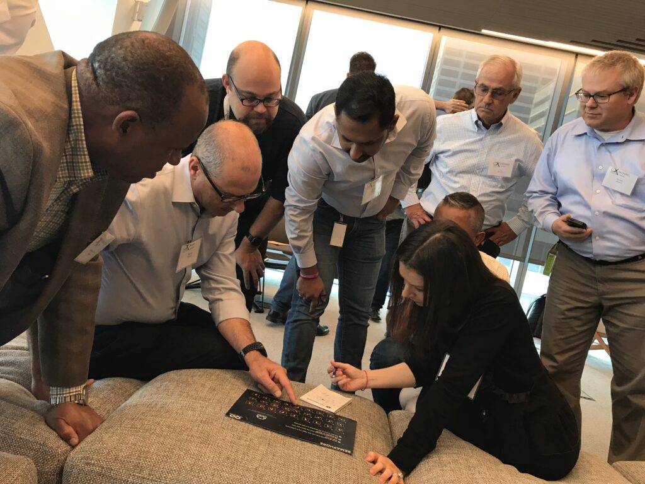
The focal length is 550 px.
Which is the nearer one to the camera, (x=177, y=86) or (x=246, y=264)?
(x=177, y=86)

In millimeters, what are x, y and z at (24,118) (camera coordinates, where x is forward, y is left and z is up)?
(803, 435, 181)

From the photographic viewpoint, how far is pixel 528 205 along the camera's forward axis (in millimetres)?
2508

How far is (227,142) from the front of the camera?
5.32 ft

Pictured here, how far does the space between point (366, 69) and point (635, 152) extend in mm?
1731

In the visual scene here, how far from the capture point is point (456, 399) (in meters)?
1.51

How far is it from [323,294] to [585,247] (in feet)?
3.54

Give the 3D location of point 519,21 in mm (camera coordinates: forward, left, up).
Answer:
(4973, -1783, 2000)

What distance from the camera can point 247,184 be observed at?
5.33 ft

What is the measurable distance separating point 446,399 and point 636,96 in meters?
1.51

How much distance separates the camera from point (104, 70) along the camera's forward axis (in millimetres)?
917

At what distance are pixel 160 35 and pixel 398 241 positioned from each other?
3.44 meters

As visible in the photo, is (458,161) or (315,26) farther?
(315,26)

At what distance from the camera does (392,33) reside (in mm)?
5715

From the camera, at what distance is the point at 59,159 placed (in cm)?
88

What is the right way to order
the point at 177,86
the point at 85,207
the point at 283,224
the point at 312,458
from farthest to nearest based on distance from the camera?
1. the point at 283,224
2. the point at 312,458
3. the point at 85,207
4. the point at 177,86

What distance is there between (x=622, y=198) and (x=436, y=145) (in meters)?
1.03

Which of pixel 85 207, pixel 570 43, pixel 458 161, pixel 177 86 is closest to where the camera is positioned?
pixel 177 86

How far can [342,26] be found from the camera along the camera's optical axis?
5.70m

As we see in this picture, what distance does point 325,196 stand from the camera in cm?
229

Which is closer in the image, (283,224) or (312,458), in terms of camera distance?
(312,458)

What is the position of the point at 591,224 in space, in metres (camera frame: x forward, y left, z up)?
(2.21, -1.08, 0.07)

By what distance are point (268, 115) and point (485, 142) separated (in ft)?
4.05
